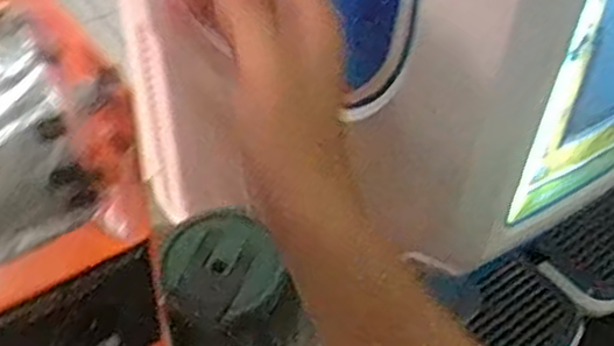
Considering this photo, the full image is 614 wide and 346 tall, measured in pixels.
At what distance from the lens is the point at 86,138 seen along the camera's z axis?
37.3 centimetres

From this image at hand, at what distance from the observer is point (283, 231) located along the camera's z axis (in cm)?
39.6

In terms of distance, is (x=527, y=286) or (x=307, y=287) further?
(x=527, y=286)

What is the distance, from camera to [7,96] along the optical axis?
0.34 metres

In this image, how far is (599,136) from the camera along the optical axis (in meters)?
0.46

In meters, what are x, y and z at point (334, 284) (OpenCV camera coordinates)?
(0.014, 0.056, 0.400)

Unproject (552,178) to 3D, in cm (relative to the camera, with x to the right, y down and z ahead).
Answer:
(14.6, 0.4, 46.3)

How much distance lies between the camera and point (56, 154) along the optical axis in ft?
1.17

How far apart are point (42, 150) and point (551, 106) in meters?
0.25

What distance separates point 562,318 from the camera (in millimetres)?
828

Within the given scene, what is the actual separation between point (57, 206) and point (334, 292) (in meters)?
0.14

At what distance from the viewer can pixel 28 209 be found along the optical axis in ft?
1.18

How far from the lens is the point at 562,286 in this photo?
2.728 feet

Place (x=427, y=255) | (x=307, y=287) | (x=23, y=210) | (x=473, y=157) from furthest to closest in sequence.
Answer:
1. (x=427, y=255)
2. (x=473, y=157)
3. (x=307, y=287)
4. (x=23, y=210)

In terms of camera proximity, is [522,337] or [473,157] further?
[522,337]

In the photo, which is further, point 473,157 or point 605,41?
point 473,157

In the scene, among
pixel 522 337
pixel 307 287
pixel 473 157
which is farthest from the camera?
pixel 522 337

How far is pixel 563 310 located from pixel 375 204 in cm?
42.1

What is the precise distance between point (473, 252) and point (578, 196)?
0.08 meters

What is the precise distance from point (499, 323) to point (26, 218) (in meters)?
0.59

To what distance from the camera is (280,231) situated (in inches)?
15.61

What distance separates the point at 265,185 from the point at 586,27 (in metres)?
0.17

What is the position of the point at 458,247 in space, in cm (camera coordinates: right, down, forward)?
(9.7, 4.8, 50.4)
